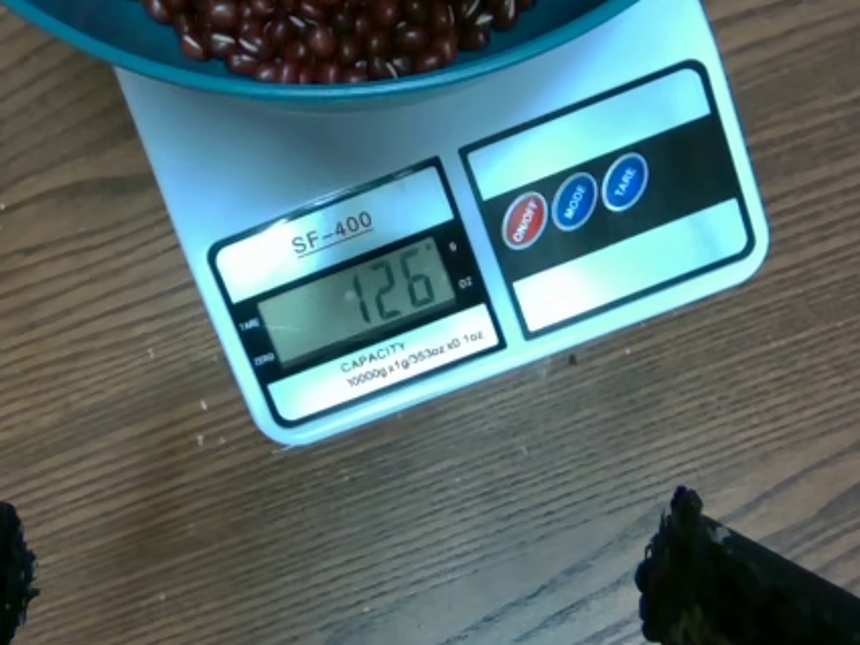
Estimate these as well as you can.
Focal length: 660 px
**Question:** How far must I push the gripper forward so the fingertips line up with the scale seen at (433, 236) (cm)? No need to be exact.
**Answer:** 10 cm

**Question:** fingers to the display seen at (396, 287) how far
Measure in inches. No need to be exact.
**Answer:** 4 in

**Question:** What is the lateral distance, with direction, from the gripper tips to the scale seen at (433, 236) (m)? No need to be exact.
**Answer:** right 0.02 m

